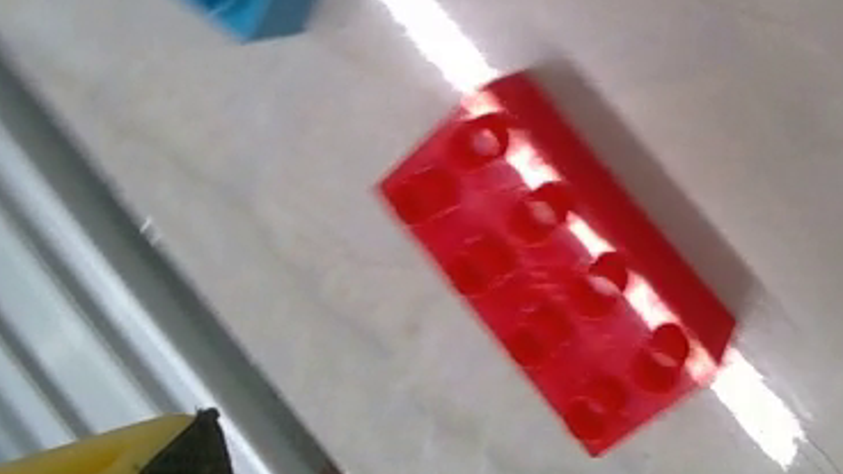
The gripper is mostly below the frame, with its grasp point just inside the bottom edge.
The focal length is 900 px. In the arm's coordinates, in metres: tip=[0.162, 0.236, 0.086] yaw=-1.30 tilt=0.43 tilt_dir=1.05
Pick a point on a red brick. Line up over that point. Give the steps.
Red brick: at (557, 291)
Where the gripper would land: (671, 270)
Offset right in the image ≈ -0.019 m
Offset up in the image ≈ -0.004 m
Image right, in the arm's axes = (cos(yaw), sin(yaw)) = (cos(-1.30), sin(-1.30)) = (0.267, -0.964)
Image up, in the arm's axes = (-sin(yaw), cos(yaw)) = (0.964, 0.267)
Move = offset right × image right + offset up × image up = -0.019 × (0.267, -0.964) + (-0.004) × (0.964, 0.267) = (-0.009, 0.017) m
Goal = tip + move = (0.162, 0.236) + (-0.009, 0.017) = (0.153, 0.253) m
Length of the move = √((-0.009)² + 0.017²) = 0.019 m
Already lined up (within 0.02 m)? 0.019 < 0.02, so yes
